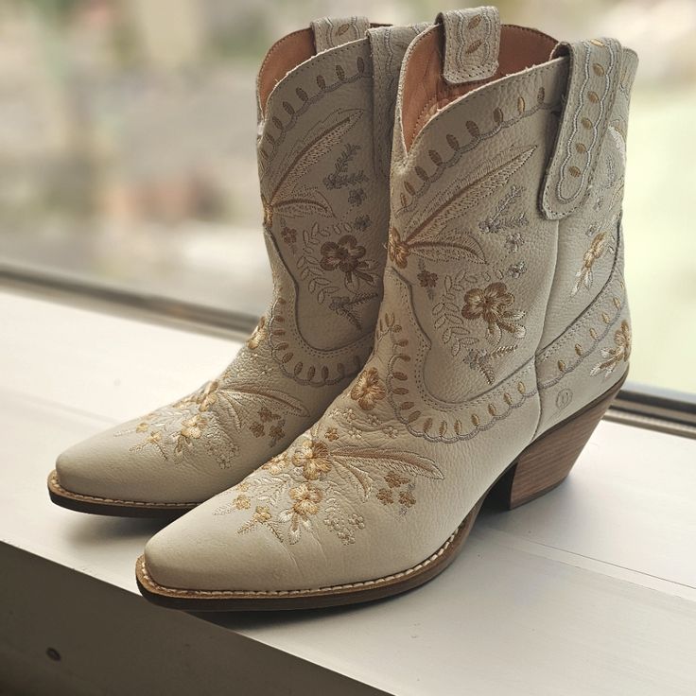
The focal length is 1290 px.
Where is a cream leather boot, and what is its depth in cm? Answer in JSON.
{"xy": [449, 334], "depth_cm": 55.6}
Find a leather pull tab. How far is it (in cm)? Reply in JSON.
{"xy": [581, 122], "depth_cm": 53.6}
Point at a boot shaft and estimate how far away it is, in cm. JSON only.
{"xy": [506, 219], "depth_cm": 53.8}
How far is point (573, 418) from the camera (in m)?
0.610
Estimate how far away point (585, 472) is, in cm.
68.7
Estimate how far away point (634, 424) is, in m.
0.756
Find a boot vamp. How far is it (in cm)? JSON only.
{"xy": [341, 499], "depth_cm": 56.6}
